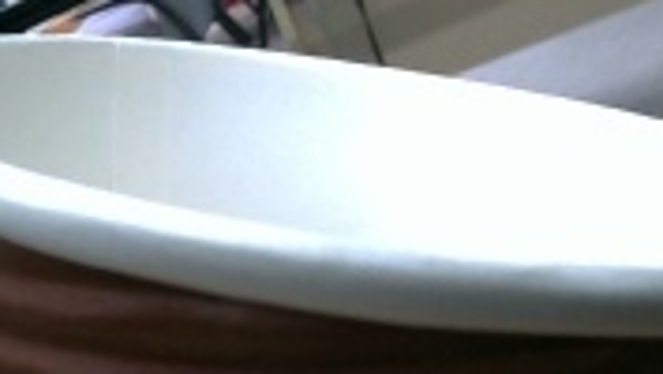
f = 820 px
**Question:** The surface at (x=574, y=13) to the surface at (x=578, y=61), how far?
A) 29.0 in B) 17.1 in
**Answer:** A

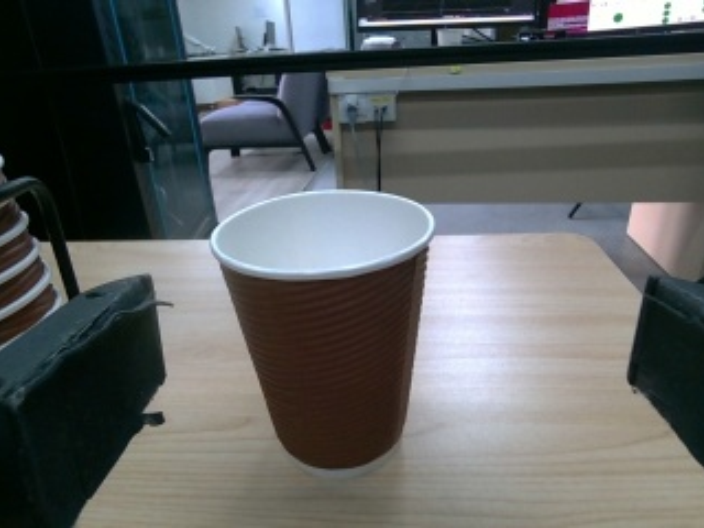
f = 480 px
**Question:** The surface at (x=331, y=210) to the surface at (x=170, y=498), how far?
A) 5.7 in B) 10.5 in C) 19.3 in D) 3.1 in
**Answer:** A

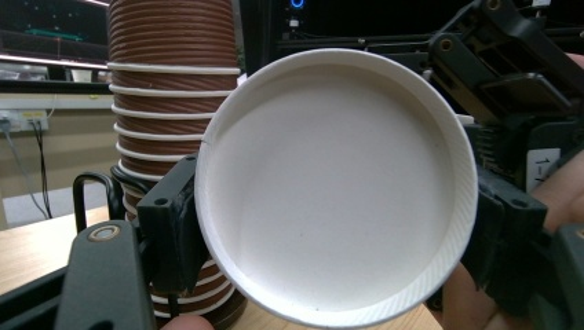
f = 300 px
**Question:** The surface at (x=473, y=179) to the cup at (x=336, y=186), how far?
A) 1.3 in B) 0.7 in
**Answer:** A

